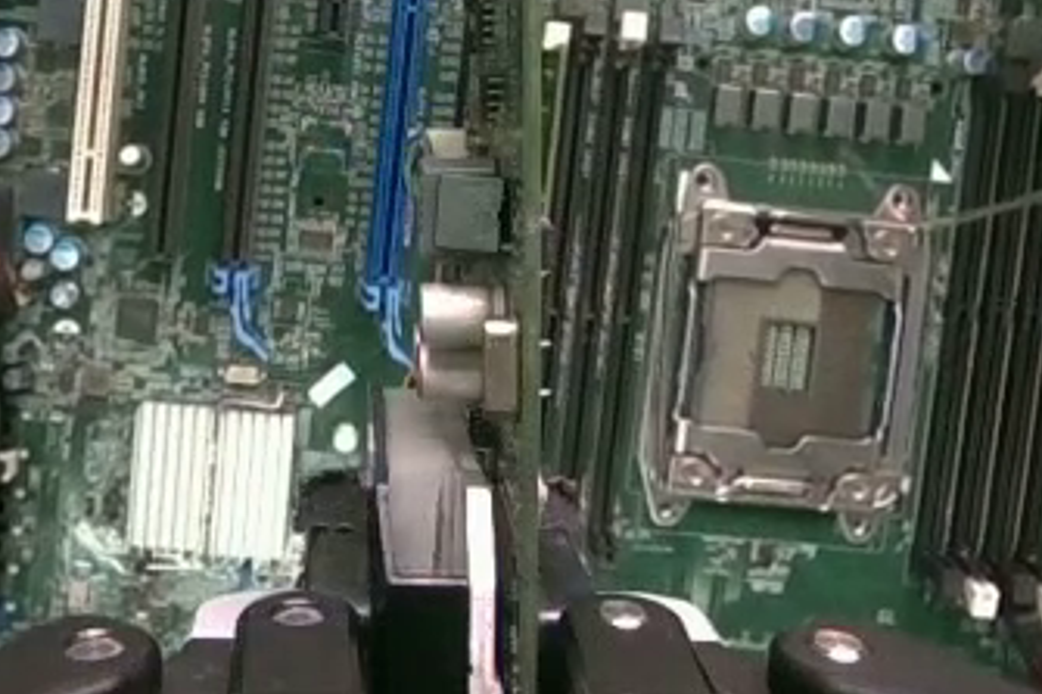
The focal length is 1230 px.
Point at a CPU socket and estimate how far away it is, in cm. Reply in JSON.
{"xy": [785, 347], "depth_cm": 34.3}
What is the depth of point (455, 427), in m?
0.140
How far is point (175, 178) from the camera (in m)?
0.336
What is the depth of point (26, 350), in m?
0.340
